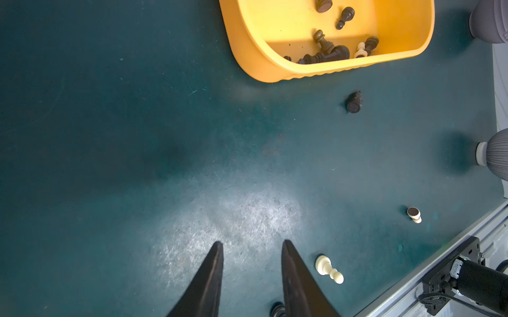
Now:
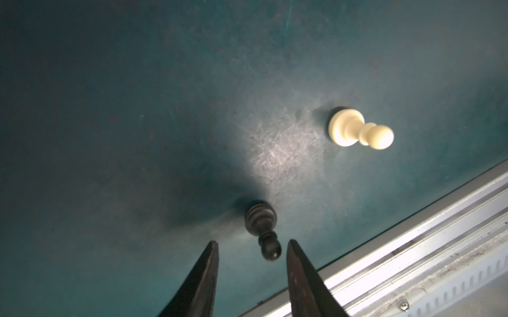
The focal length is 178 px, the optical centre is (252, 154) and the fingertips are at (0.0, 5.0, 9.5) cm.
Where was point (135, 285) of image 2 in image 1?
out of view
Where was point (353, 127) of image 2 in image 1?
[327, 267]
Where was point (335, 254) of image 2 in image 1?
out of view
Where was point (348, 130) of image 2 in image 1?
[325, 268]
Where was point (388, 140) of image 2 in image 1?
[341, 280]
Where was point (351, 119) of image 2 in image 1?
[326, 263]
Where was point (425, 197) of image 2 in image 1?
[358, 306]
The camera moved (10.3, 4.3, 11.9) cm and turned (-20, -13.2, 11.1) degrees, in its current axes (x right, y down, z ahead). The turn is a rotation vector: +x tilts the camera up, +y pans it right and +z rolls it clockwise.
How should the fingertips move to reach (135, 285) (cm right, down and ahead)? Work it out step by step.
Same point in image 1: out of view, so can't triangulate
Estimated depth ≈ 11.4 cm
Right of the camera ≈ -7.5 cm
Down from the camera ≈ 7.9 cm
From the fingertips = (right, down, depth) - fingertips = (-7.5, 7.9, 11.4) - (0.0, 5.0, 9.5) = (-7.5, 2.9, 1.9) cm
Between the fingers? no
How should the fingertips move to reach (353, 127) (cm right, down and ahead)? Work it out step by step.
Same point in image 1: (327, 267)
Lens distortion: small, but non-square pixels can throw off triangulation
Estimated depth ≈ 9.9 cm
Right of the camera = (x - centre x) · depth / focal length = (353 - 252) · 9.9 / 178 = 5.6 cm
Down from the camera = (y - centre y) · depth / focal length = (127 - 154) · 9.9 / 178 = -1.5 cm
From the fingertips = (right, down, depth) - fingertips = (5.6, -1.5, 9.9) - (0.0, 5.0, 9.5) = (5.6, -6.5, 0.4) cm
Between the fingers? no
